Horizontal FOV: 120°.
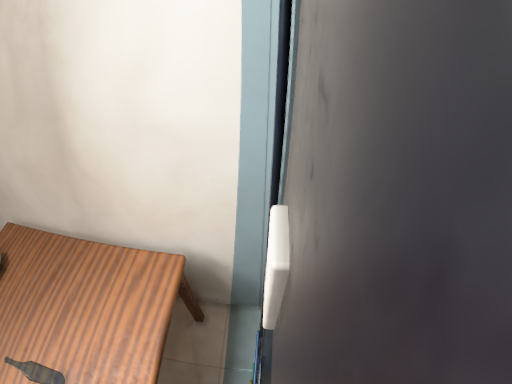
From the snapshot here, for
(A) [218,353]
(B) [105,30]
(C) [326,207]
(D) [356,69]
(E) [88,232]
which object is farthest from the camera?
(A) [218,353]

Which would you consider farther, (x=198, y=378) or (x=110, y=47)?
(x=198, y=378)

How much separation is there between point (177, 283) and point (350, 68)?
1.05 meters

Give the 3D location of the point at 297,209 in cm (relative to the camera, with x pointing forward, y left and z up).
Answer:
(22.1, -3.8, -1.6)

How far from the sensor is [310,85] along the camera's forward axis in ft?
0.55

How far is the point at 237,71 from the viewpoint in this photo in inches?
24.28

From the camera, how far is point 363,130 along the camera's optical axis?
0.07 metres

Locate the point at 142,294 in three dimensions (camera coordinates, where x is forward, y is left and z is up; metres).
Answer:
(0.900, 0.481, -0.434)

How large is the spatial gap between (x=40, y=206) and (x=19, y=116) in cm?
63.9

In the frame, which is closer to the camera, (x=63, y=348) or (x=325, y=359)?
(x=325, y=359)

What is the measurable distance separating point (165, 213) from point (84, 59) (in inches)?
27.72

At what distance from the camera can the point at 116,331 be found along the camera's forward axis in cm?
75.9

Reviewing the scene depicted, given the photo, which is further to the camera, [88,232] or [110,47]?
[88,232]

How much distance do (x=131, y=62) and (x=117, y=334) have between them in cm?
98.0

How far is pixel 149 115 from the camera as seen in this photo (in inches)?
28.14

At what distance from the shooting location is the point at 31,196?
3.412ft

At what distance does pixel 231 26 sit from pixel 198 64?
0.465ft

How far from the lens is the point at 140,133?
0.76 m

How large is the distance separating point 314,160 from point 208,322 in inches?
66.56

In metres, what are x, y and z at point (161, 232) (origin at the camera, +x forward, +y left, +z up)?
(1.115, 0.457, -0.196)

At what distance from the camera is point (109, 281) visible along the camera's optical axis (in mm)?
928

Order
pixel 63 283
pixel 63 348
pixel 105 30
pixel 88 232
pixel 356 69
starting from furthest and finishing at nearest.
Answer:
1. pixel 88 232
2. pixel 63 283
3. pixel 63 348
4. pixel 105 30
5. pixel 356 69

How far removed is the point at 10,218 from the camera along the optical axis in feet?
4.12
